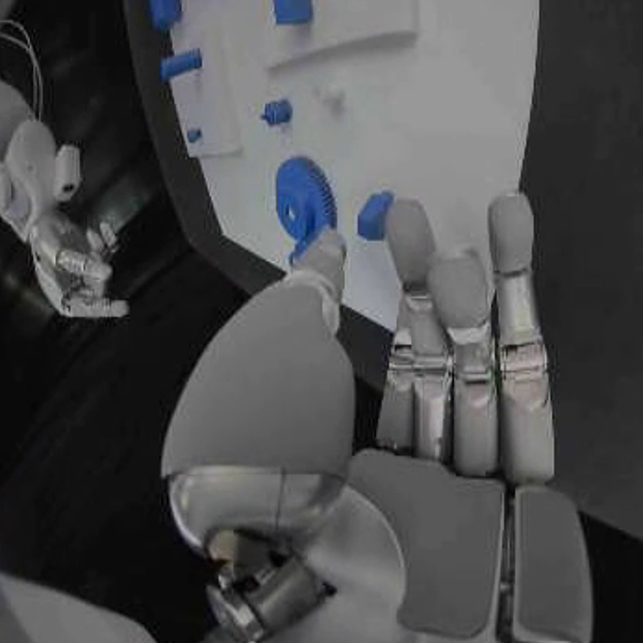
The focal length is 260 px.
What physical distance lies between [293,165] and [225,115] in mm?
99

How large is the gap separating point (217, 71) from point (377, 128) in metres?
0.160

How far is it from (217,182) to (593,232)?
14.81 inches

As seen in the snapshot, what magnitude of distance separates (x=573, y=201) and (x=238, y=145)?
26.2cm

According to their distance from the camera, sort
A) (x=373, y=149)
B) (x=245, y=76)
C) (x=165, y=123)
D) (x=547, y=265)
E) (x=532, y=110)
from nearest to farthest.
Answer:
(x=532, y=110) → (x=547, y=265) → (x=373, y=149) → (x=245, y=76) → (x=165, y=123)

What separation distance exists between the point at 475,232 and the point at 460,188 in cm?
2.1

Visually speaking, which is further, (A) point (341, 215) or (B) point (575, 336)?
(A) point (341, 215)

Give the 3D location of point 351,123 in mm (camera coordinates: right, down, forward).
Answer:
(14, -93, 131)

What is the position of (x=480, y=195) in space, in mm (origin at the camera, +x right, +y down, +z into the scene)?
(76, -49, 100)

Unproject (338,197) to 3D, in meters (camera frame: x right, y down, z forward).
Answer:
(0.010, -0.070, 0.172)

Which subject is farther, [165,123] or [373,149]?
[165,123]

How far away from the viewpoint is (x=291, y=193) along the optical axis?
17.7cm

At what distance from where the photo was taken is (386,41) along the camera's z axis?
89 mm

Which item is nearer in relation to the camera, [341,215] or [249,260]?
[341,215]

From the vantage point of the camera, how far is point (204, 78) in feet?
0.620

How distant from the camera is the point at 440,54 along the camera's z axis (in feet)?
0.253

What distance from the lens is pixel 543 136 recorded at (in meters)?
0.067

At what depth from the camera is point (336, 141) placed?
0.478 feet

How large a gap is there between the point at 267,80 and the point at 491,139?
15.7cm

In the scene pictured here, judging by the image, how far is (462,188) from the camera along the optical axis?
0.106m

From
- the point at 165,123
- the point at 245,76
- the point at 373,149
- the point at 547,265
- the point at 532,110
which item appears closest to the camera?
the point at 532,110

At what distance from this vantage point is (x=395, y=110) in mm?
108

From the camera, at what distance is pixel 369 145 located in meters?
0.132
